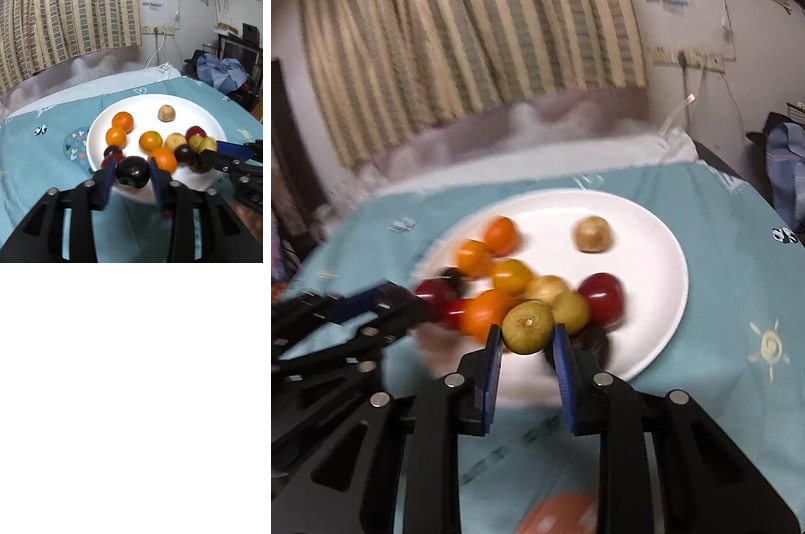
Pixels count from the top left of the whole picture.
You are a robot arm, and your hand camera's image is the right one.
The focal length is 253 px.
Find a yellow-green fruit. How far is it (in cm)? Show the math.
Position in the image: (527, 327)
Edges: (502, 331), (554, 323)
Span in the image = sqrt((554 - 502)^2 + (331 - 323)^2) = 53 px
Physical span: about 2.4 cm
Depth = focal length * physical span / span in the image = 253 * 2.4 / 53 = 11.5 cm
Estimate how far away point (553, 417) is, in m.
0.147
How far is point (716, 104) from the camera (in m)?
0.644
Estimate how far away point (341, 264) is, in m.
0.383
